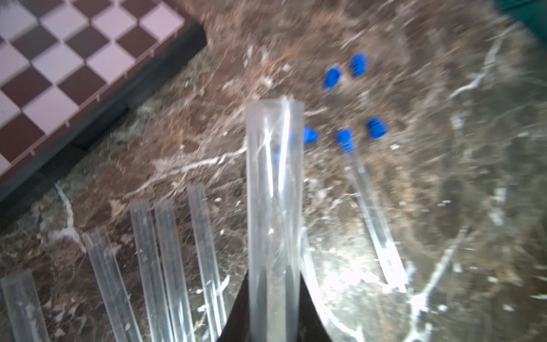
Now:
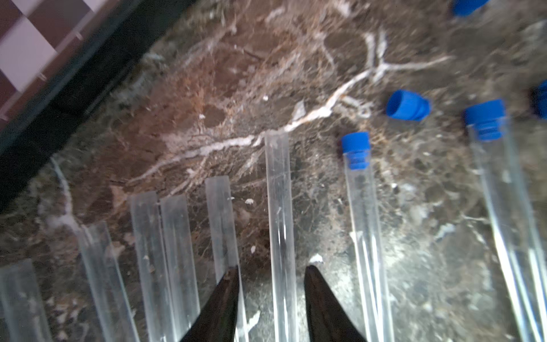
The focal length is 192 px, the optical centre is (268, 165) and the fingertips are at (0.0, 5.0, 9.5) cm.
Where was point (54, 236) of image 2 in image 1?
[55, 247]
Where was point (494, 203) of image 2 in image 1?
[358, 184]
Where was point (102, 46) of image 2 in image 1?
[114, 103]
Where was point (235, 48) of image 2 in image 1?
[203, 104]
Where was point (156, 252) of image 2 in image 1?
[149, 245]
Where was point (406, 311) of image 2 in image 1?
[321, 256]
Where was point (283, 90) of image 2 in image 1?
[236, 128]
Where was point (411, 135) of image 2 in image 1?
[312, 150]
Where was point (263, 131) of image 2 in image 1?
[225, 153]
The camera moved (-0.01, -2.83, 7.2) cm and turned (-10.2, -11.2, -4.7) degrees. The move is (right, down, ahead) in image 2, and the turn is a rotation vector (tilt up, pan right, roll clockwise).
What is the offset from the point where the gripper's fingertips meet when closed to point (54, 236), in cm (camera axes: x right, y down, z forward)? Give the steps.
Same point in image 1: (55, 247)
Lens distortion: small
Without the rotation = (55, 247) rotated by (10.2, 11.2, 4.7) degrees = (128, 187)
Shift in x = 128 − 54 = 74 px
Pixels from centre = 128 − 268 = -140 px
Depth = (focal length × move right − pixels from centre × move ahead) / shift = (192 × (-0.01) − (-140) × 7.2) / 74 = (-1.92 − (-1008)) / 74 = 1006.08 / 74 = 13.6 cm
Right of the camera ≈ -15.2 cm
Down from the camera ≈ 4.8 cm
From the fingertips = (right, down, depth) − fingertips = (-15.2, 4.8, 13.6) − (0.0, 5.0, 9.5) = (-15.2, -0.2, 4.1) cm
Would closing now pinch that exact spot? no
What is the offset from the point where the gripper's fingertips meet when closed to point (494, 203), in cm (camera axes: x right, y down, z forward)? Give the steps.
Same point in image 1: (358, 184)
Lens distortion: small
Without the rotation = (358, 184) rotated by (10.2, 11.2, 4.7) degrees = (408, 160)
Shift in x = 408 − 494 = -86 px
Pixels from centre = 408 − 268 = 140 px
Depth = (focal length × move right − pixels from centre × move ahead) / shift = (192 × (-0.01) − 140 × 7.2) / (-86) = (-1.92 − 1008) / (-86) = -1009.92 / (-86) = 11.7 cm
Right of the camera = (x − centre x) × depth / focal length = (494 − 268) × 11.7 / 192 = 13.8 cm
Down from the camera = (y − centre y) × depth / focal length = (203 − 165) × 11.7 / 192 = 2.3 cm
From the fingertips = (right, down, depth) − fingertips = (13.8, 2.3, 11.7) − (0.0, 5.0, 9.5) = (13.8, -2.7, 2.2) cm
Would closing now pinch that exact spot? no
